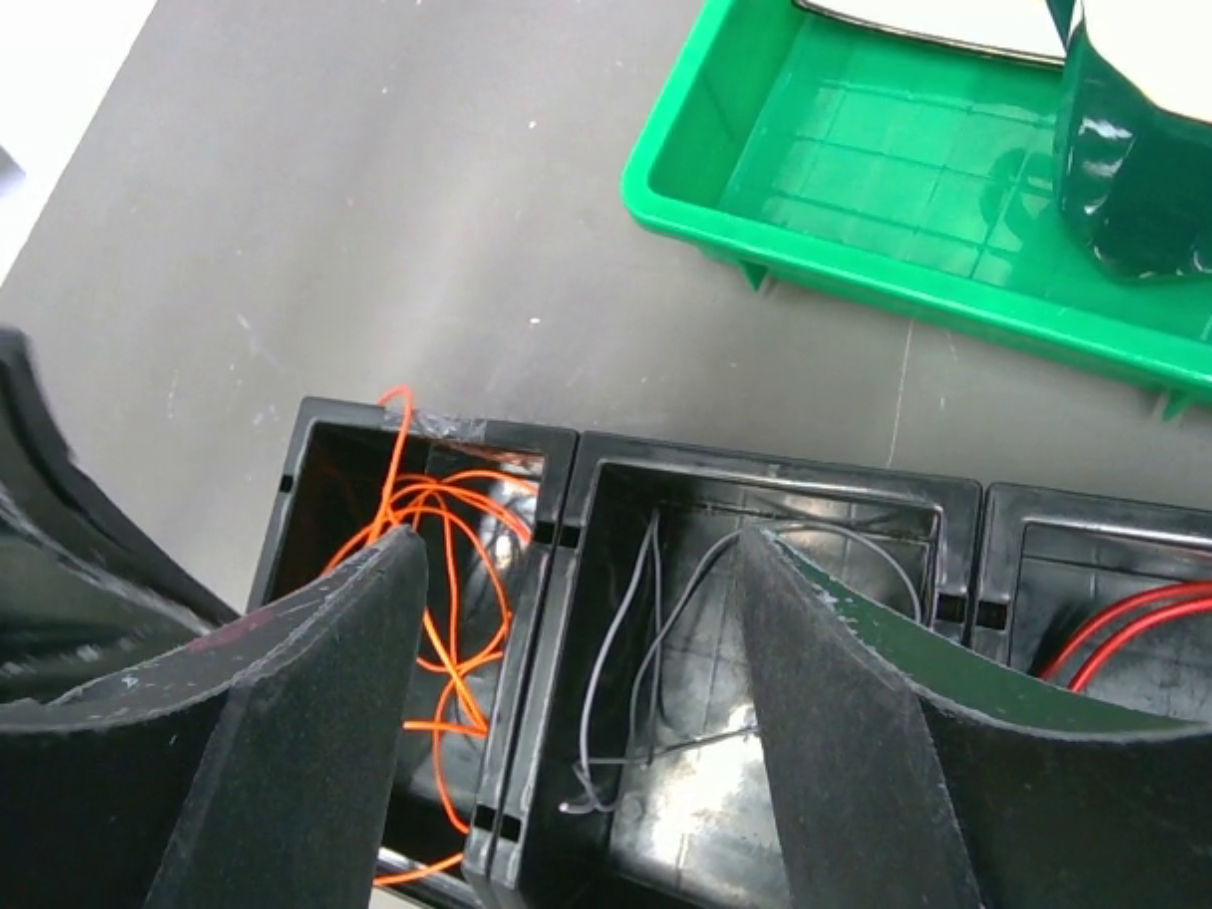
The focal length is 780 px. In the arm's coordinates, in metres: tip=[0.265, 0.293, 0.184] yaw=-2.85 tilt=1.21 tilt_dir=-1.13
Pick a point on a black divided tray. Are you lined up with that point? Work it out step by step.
Black divided tray: at (1059, 529)
Where the gripper would land if lowered vertically: (750, 614)
Error right in the image ~ 0.095 m
Error up in the image ~ 0.012 m
Image right, in the arm's axes = (cos(yaw), sin(yaw)) = (cos(-2.85), sin(-2.85)) = (-0.958, -0.287)
Image up, in the arm's axes = (-sin(yaw), cos(yaw)) = (0.287, -0.958)
Move = error right * image right + error up * image up = 0.095 * (-0.958, -0.287) + 0.012 * (0.287, -0.958) = (-0.088, -0.039) m
Goal = tip + move = (0.265, 0.293) + (-0.088, -0.039) = (0.177, 0.254) m
Length of the move = sqrt((-0.088)**2 + (-0.039)**2) = 0.096 m
Lined up (within 0.02 m)? 0.096 >= 0.02, so no
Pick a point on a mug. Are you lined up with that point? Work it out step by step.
Mug: at (1147, 122)
Where the gripper would land if lowered vertically: (750, 614)
Error right in the image ~ 0.124 m
Error up in the image ~ 0.104 m
Image right, in the arm's axes = (cos(yaw), sin(yaw)) = (cos(-2.85), sin(-2.85)) = (-0.958, -0.287)
Image up, in the arm's axes = (-sin(yaw), cos(yaw)) = (0.287, -0.958)
Move = error right * image right + error up * image up = 0.124 * (-0.958, -0.287) + 0.104 * (0.287, -0.958) = (-0.089, -0.135) m
Goal = tip + move = (0.265, 0.293) + (-0.089, -0.135) = (0.176, 0.158) m
Length of the move = sqrt((-0.089)**2 + (-0.135)**2) = 0.162 m
Lined up (within 0.02 m)? 0.162 >= 0.02, so no
